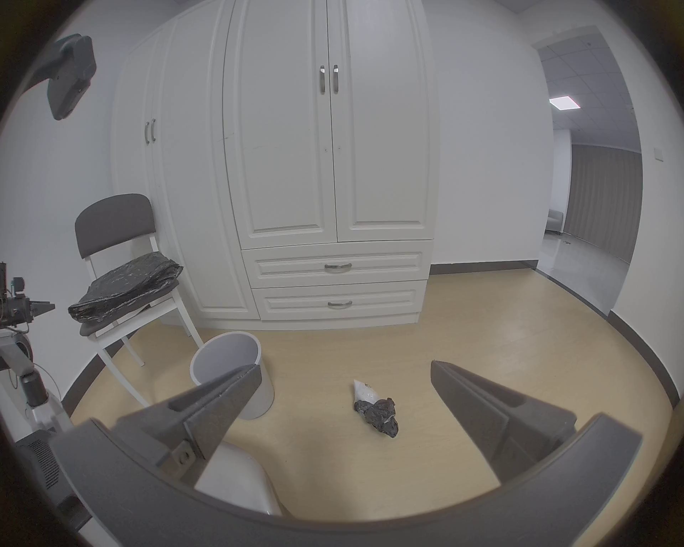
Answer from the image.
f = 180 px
What is the depth value of the spot at pixel (248, 385) in centimeters?
Answer: About 7.5 centimetres.
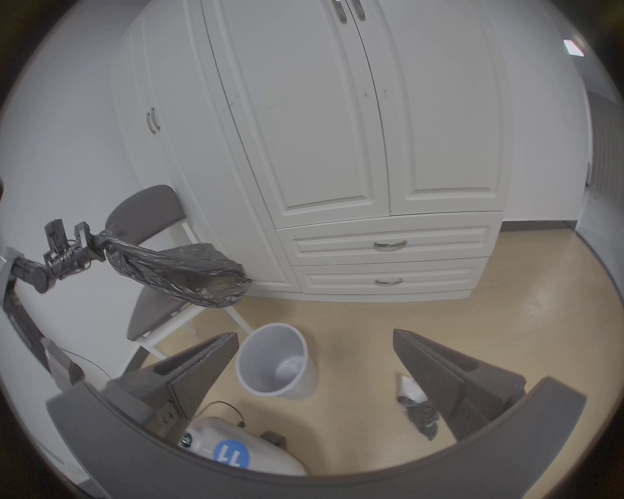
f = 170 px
What is the depth value of the spot at pixel (246, 123) in centimeters?
Answer: About 40.4 centimetres.
